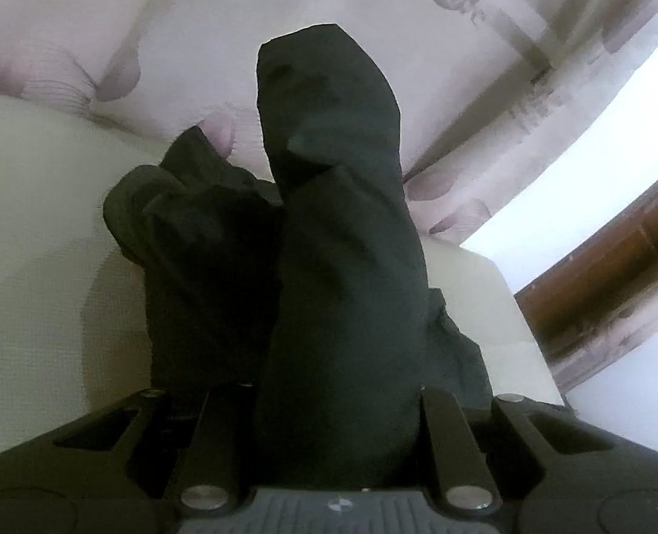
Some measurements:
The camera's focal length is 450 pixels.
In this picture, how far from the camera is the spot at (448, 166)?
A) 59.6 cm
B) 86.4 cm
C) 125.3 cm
A)

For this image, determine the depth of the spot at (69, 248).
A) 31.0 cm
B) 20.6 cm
A)

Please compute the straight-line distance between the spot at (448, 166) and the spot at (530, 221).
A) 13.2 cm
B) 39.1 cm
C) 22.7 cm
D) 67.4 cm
B)

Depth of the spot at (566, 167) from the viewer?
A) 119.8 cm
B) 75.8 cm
B)

